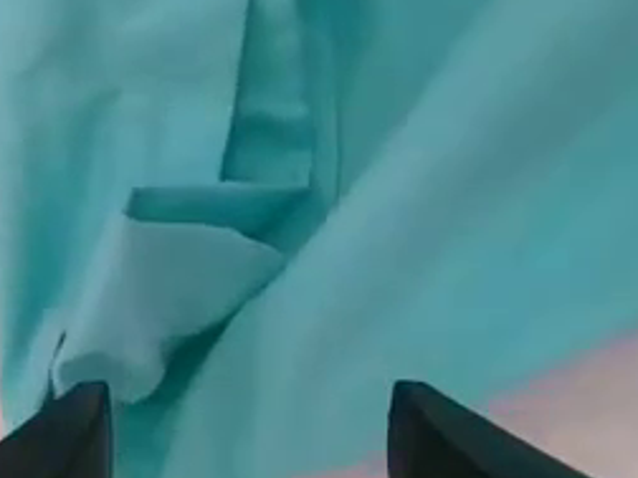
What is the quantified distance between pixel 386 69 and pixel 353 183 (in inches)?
1.00

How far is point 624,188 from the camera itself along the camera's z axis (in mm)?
164

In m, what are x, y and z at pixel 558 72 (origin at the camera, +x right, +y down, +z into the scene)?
(0.042, -0.030, 0.159)

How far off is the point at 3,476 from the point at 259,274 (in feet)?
0.329

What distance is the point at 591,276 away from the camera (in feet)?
0.536

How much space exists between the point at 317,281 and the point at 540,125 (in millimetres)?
50

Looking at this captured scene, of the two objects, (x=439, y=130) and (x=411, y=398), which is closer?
(x=411, y=398)

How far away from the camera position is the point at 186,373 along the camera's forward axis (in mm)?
171

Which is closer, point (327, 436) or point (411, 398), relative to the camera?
point (411, 398)

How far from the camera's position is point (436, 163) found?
0.161 metres

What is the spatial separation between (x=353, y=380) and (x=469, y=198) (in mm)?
42

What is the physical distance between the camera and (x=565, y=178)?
16.4cm

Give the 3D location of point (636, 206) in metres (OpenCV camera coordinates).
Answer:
(0.057, -0.006, 0.163)

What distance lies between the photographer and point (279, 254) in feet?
0.555

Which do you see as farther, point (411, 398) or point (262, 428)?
point (262, 428)

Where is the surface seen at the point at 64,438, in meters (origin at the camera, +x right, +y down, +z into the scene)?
(-0.026, 0.021, 0.081)

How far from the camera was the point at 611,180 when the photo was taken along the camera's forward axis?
0.164 m

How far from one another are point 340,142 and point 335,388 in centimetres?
5.2

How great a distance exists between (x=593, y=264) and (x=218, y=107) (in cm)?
7.6

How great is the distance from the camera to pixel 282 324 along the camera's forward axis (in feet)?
0.542

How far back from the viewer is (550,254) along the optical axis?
0.539 ft
